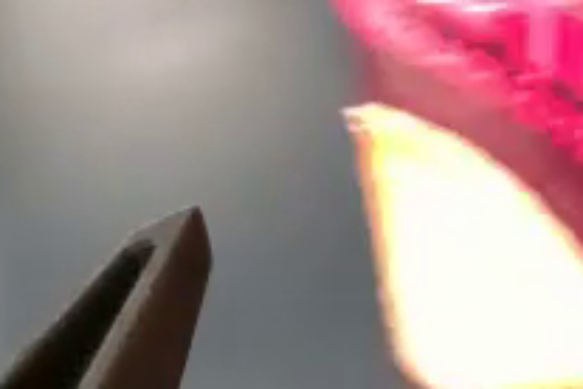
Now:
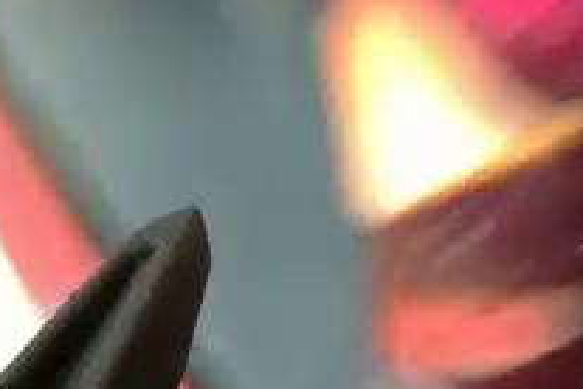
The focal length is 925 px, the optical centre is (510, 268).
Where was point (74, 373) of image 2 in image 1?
on the gripper
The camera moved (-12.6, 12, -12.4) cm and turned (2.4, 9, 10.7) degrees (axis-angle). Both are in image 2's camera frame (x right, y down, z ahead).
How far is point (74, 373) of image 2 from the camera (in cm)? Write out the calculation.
In image 1: it moves with the camera, so can't triangulate
Depth ≈ 9.1 cm
